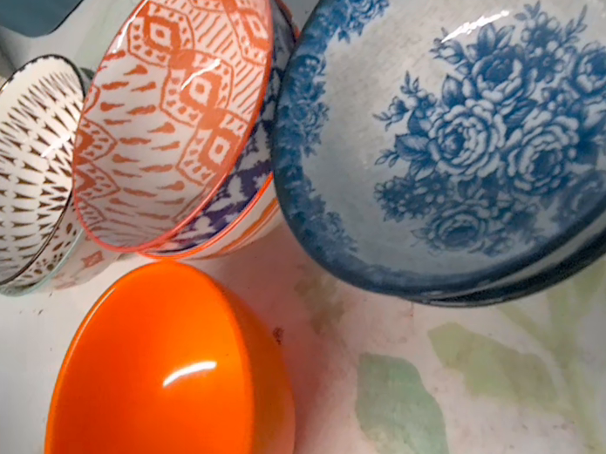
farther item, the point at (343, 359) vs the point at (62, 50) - the point at (62, 50)
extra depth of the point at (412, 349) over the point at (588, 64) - 1.9 inches
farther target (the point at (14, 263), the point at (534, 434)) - the point at (14, 263)
